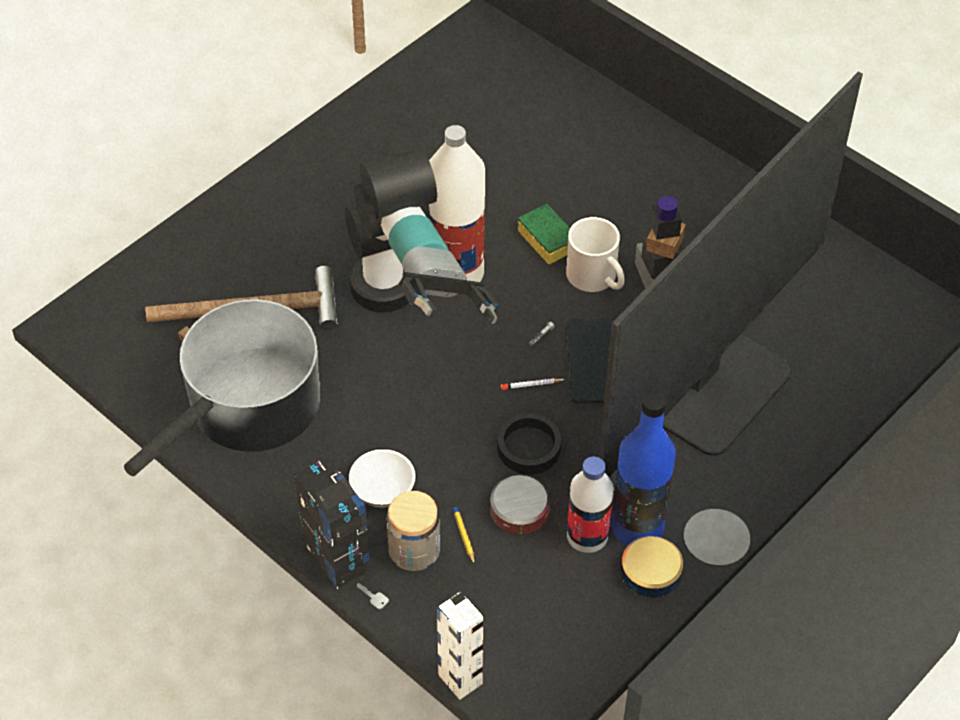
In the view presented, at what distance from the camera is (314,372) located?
269.4 centimetres

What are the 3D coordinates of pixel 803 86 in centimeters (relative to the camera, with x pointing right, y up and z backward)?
(78.5, 66.4, -447.6)

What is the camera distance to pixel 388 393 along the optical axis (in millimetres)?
2794

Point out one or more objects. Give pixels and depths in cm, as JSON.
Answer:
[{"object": "can", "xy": [519, 504], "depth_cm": 263.1}, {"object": "bottle", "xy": [460, 201], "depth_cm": 275.1}]

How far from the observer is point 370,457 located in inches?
105.76

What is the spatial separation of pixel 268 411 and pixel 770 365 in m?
0.768

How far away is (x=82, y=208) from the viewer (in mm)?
4221

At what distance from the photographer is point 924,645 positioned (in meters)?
3.282

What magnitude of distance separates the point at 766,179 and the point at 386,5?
7.654 feet

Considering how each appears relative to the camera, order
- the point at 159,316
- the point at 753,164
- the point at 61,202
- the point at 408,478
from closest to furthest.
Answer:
the point at 408,478 → the point at 159,316 → the point at 753,164 → the point at 61,202

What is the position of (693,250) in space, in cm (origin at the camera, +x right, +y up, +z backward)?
(27.8, 14.3, -240.5)

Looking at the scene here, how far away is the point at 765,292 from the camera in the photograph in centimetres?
276.5

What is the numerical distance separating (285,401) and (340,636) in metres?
1.009

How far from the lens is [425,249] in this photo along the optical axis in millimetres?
2525

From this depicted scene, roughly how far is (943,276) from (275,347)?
3.456ft

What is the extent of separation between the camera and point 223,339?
9.188 feet

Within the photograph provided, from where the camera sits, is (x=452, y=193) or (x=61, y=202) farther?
(x=61, y=202)
